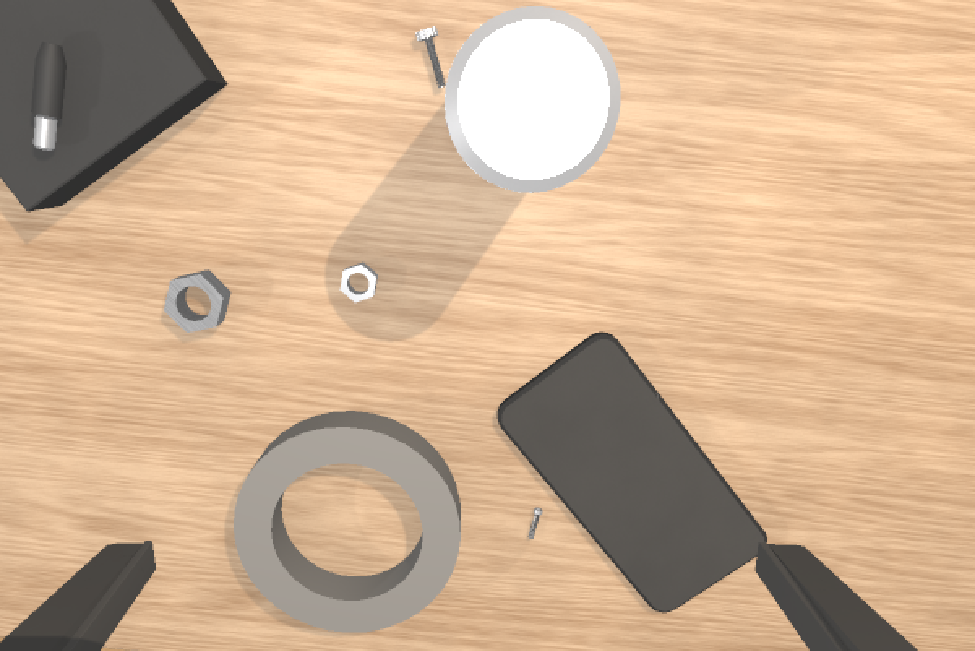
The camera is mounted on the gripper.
Right now, the plug near x=47, y=93 is 29.0 cm from the gripper tips.
Right now, the roll of tape near x=318, y=585 is 30.1 cm from the gripper tips.
Right now, the nut near x=180, y=306 is 28.9 cm from the gripper tips.
Right now, the bolt near x=432, y=52 is 27.8 cm from the gripper tips.
Right now, the can near x=532, y=99 is 15.4 cm from the gripper tips.
Right now, the phone near x=631, y=473 is 28.5 cm from the gripper tips.
